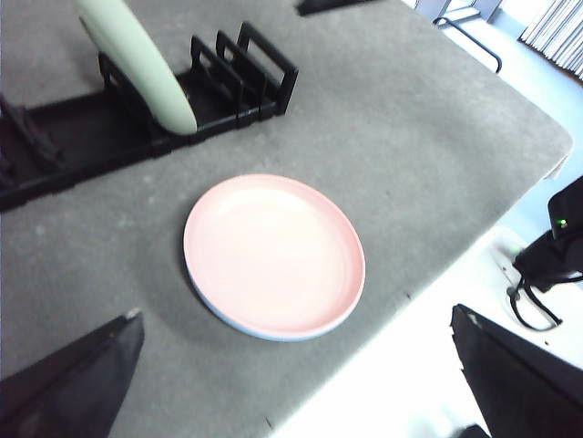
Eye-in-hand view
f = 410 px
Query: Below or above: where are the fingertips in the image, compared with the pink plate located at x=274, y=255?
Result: Below
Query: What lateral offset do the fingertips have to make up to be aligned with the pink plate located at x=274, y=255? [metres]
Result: Left 0.029 metres
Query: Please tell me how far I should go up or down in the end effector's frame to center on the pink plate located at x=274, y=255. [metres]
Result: Down 0.133 metres
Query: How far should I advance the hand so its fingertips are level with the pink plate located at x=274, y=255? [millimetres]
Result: Roughly 325 millimetres
